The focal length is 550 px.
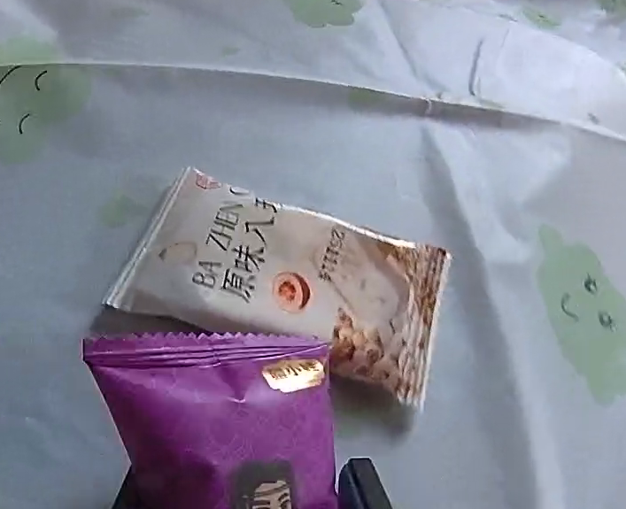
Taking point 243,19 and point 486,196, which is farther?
point 243,19

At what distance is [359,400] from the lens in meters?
0.14

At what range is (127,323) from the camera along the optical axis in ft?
0.45

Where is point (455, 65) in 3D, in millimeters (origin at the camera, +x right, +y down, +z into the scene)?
(68, -90, 240)

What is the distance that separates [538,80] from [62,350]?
0.25 meters

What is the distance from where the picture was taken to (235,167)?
17.3 cm

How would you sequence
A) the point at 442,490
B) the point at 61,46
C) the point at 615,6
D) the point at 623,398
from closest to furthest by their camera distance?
the point at 442,490 → the point at 623,398 → the point at 61,46 → the point at 615,6

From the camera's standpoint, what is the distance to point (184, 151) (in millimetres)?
171

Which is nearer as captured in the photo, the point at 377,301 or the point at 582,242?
the point at 377,301

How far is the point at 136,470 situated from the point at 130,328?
0.05 meters

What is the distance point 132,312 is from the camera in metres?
0.13

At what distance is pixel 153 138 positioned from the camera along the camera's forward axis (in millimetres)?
171

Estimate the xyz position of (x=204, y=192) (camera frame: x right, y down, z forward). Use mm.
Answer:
(-30, -18, 151)

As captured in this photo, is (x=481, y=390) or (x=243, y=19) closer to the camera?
(x=481, y=390)

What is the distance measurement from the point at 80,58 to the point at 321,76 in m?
0.09

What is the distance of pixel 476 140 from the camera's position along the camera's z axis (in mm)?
211

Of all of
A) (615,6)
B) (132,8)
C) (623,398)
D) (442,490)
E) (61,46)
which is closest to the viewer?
(442,490)

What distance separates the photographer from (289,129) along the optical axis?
188 millimetres

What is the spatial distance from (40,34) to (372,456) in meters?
0.20

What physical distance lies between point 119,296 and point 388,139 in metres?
0.11

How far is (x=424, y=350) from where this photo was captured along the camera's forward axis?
148mm

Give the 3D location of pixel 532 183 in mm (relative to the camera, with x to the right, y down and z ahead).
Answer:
(89, -30, 207)

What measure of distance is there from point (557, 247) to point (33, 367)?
0.18m
